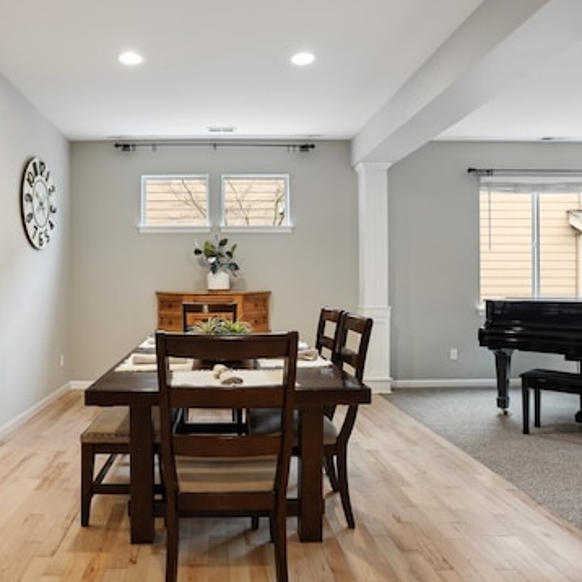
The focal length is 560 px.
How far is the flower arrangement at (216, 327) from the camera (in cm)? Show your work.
Opposite edges: (188, 329), (251, 329)
Real span ≈ 32.8 cm
Span in the image = 251 - 188 = 63 px
Distance = focal length × real span / span in the image = 560 × 32.8 / 63 = 291.6 cm
